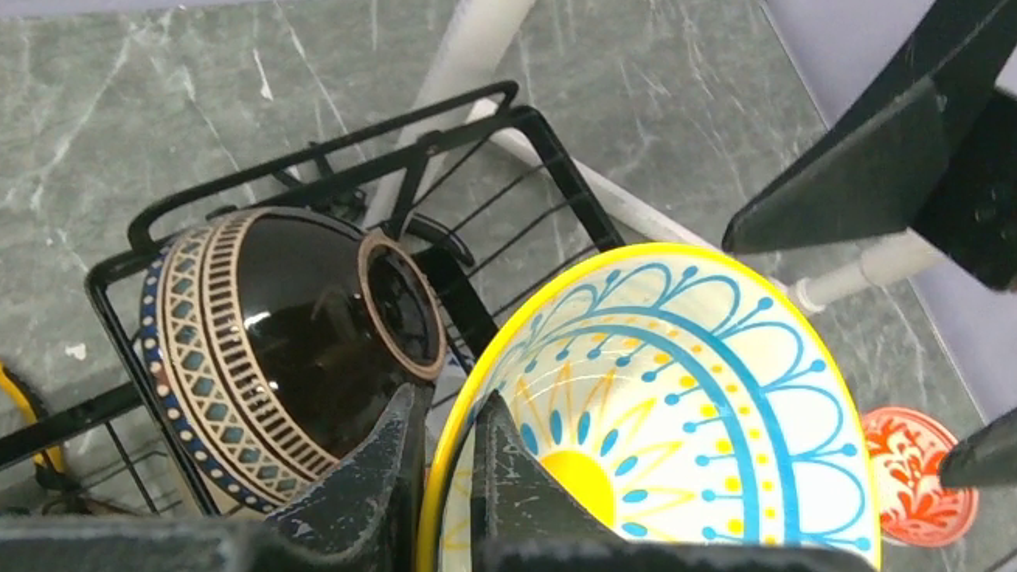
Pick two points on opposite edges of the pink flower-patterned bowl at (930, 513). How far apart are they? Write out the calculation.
Real size ≈ 11.3 cm
Opposite edges: (911, 410), (936, 546)
Size in pixels = √((936 − 911)² + (546 − 410)²) = 138 px
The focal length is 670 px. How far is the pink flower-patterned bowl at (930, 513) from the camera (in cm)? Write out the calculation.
Distance = focal length × real size ÷ size in pixels = 670 × 11.3 ÷ 138 = 54.9 cm
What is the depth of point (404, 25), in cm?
62.2
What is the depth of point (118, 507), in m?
0.418
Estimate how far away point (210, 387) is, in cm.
19.1
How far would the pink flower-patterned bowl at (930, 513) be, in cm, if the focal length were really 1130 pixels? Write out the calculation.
Distance = focal length × real size ÷ size in pixels = 1130 × 11.3 ÷ 138 = 92.5 cm
